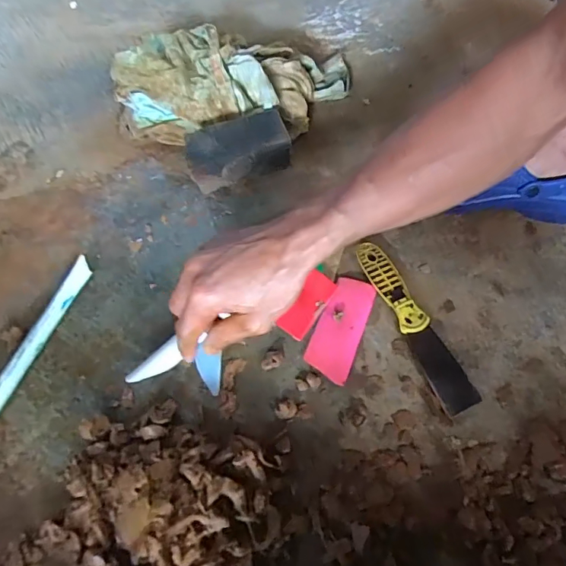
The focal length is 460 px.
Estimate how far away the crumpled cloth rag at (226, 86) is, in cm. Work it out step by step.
Endpoints: (114, 90), (351, 76)
Actual span ≈ 31.4 cm
Span in pixels = √((351 − 114)² + (90 − 76)²) = 237 px
Depth = focal length × actual span ÷ span in pixels = 460 × 31.4 ÷ 237 = 60.9 cm
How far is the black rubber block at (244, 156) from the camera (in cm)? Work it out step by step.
Endpoints: (188, 167), (289, 133)
Actual span ≈ 12.8 cm
Span in pixels = √((289 − 188)² + (167 − 133)²) = 107 px
Depth = focal length × actual span ÷ span in pixels = 460 × 12.8 ÷ 107 = 55.0 cm
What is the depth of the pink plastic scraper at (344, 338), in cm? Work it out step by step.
Endpoints: (359, 280), (322, 375)
Actual span ≈ 10.3 cm
Span in pixels = √((359 − 322)² + (375 − 280)²) = 102 px
Depth = focal length × actual span ÷ span in pixels = 460 × 10.3 ÷ 102 = 46.5 cm
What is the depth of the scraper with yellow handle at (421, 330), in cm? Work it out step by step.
Endpoints: (363, 242), (466, 410)
Actual span ≈ 19.8 cm
Span in pixels = √((466 − 363)² + (410 − 242)²) = 197 px
Depth = focal length × actual span ÷ span in pixels = 460 × 19.8 ÷ 197 = 46.2 cm
